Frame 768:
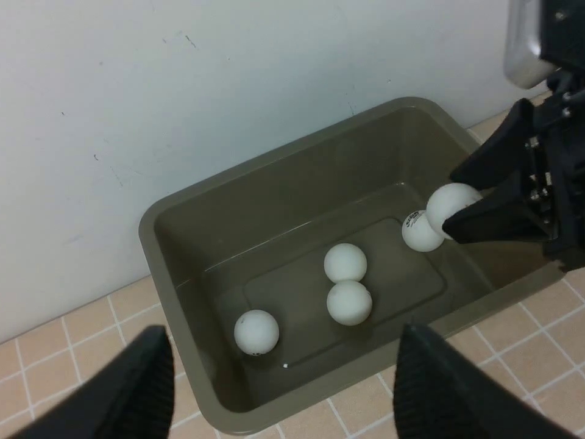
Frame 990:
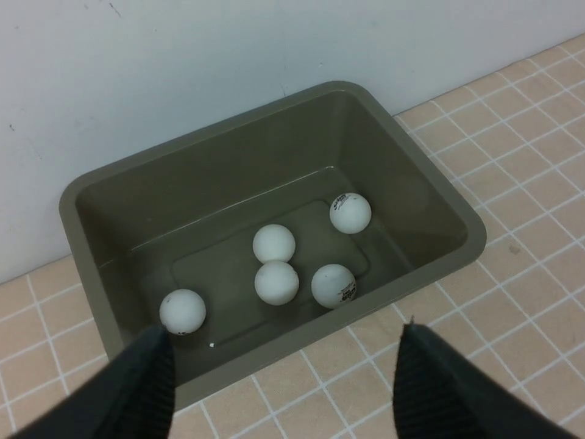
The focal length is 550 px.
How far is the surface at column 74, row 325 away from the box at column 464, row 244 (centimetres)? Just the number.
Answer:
34.9
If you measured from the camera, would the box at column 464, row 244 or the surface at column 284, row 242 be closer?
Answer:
box at column 464, row 244
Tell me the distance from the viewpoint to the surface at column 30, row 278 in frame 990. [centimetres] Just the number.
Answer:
52.2
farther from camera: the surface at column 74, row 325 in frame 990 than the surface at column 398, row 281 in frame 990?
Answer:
yes
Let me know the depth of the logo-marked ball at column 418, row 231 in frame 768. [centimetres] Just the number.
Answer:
52.6
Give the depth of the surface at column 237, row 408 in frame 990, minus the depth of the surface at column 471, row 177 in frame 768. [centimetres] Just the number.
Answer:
6.7
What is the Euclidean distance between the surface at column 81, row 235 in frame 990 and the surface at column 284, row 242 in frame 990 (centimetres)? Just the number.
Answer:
17.9
